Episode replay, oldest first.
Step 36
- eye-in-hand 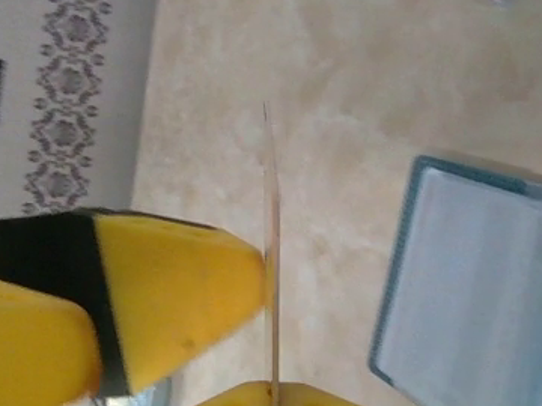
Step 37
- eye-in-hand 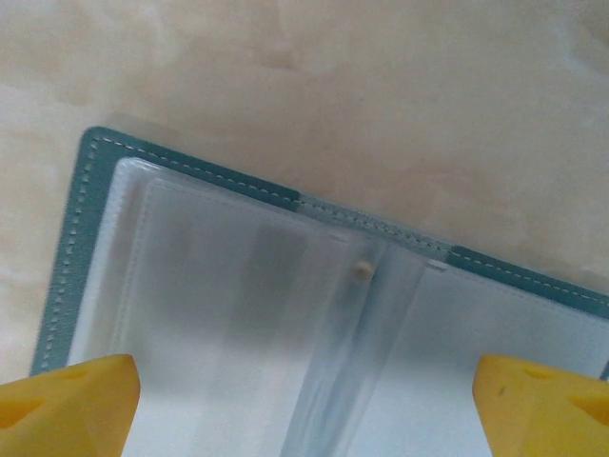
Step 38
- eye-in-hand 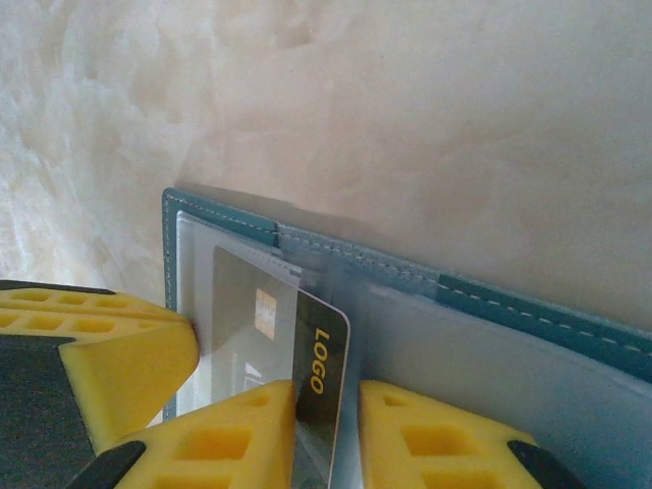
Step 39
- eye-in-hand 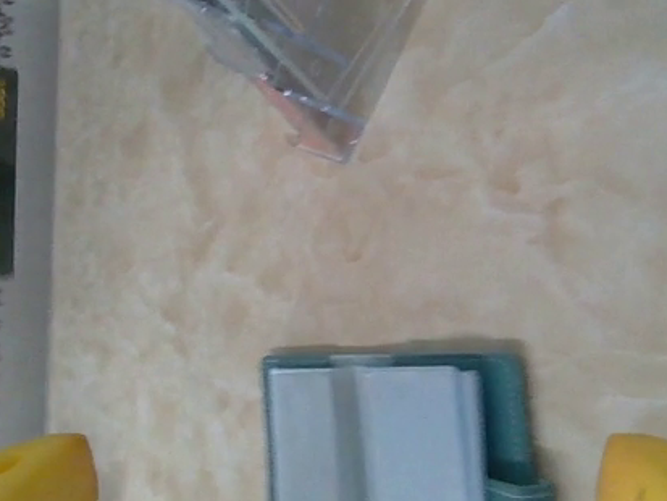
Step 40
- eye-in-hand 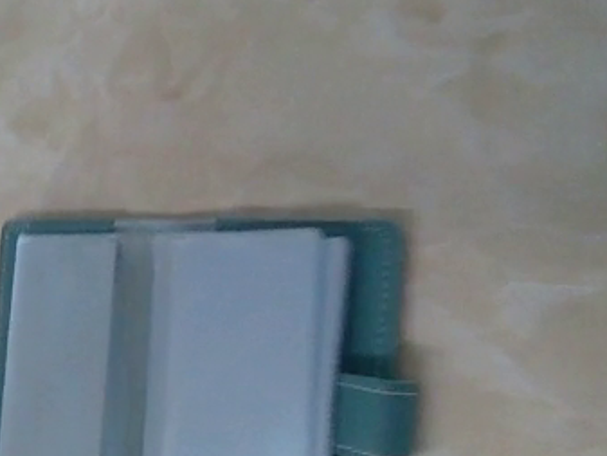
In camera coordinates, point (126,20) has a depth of 9.9in.
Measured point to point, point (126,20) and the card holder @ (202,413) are 5.5in apart.
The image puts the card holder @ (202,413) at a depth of 8.0in.
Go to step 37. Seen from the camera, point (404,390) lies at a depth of 4.5in.
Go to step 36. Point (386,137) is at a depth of 11.6in.
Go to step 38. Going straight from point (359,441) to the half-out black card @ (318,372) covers 0.7in.
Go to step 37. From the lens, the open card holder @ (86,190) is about 4.0in away.
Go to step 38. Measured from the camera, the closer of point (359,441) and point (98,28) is point (359,441).
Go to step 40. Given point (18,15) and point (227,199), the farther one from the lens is point (18,15).
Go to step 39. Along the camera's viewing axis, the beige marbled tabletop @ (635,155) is 7.3in out.
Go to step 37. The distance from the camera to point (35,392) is 2.8in.
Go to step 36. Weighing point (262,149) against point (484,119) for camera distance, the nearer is point (484,119).
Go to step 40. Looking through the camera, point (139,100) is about 9.6in away.
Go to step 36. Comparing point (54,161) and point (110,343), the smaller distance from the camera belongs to point (110,343).
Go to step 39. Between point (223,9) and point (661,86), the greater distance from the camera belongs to point (223,9).
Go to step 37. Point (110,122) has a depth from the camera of 4.0in.
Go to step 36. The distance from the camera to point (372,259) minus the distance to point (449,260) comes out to 2.2in.
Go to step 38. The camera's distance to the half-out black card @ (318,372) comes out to 3.8in.
